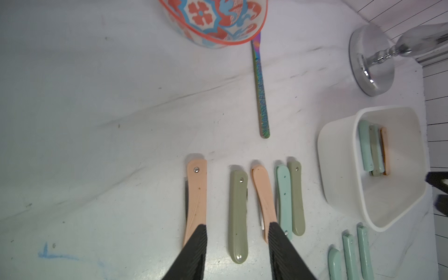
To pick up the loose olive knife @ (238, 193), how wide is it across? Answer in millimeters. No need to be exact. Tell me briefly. 21 millimeters wide.
